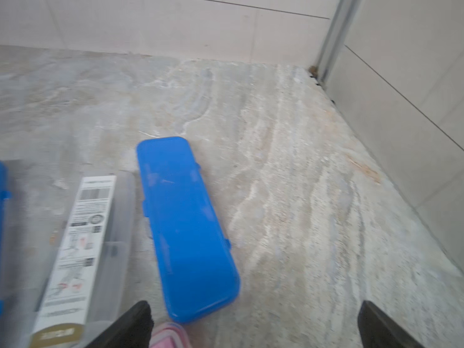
The sideways correction needed to align the end effector with the blue case located at column 187, row 227 is 0.052 m left.
The blue case located at column 187, row 227 lies ahead of the gripper tips, along the gripper axis, by 0.073 m.
